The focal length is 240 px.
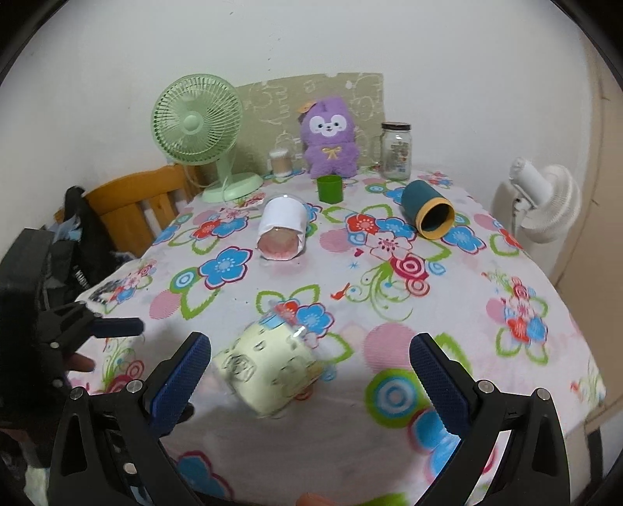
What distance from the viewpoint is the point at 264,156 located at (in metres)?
0.64

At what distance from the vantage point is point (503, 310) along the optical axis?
0.684 ft

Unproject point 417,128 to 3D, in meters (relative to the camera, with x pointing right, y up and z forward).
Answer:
(0.313, 0.402, 0.562)

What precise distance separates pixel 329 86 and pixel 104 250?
3.373 ft

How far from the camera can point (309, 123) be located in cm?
52.5

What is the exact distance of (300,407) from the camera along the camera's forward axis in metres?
0.17

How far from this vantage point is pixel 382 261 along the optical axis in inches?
11.96

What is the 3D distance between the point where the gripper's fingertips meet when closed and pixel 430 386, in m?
0.07

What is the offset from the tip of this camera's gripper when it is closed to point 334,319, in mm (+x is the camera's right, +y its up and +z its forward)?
(24, -18, 114)

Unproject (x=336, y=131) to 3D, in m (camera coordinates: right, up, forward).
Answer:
(0.065, 0.329, 0.516)

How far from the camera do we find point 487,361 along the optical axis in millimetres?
170

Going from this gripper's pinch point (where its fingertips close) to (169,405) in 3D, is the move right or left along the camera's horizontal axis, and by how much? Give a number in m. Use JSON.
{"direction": "left", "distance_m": 0.052}

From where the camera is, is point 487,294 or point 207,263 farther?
point 207,263

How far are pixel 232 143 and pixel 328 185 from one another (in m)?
0.24

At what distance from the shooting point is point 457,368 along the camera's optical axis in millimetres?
75

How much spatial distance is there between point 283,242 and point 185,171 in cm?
51.8

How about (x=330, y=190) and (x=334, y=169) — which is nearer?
(x=330, y=190)

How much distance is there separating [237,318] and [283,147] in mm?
543

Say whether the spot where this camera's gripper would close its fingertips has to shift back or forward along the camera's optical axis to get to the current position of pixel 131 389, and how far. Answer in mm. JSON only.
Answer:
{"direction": "back", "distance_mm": 70}

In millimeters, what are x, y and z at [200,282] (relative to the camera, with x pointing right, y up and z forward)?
(-156, -23, 316)

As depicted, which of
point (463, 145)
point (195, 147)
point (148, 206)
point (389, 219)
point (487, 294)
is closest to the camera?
point (487, 294)

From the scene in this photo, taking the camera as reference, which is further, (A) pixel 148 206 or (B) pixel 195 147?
(A) pixel 148 206

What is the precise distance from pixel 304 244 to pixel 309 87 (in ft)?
1.56

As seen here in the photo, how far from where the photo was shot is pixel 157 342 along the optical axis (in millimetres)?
237

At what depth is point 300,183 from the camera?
0.57 metres

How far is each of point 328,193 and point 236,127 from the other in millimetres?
251

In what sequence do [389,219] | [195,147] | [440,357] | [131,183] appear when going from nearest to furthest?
[440,357] → [389,219] → [195,147] → [131,183]
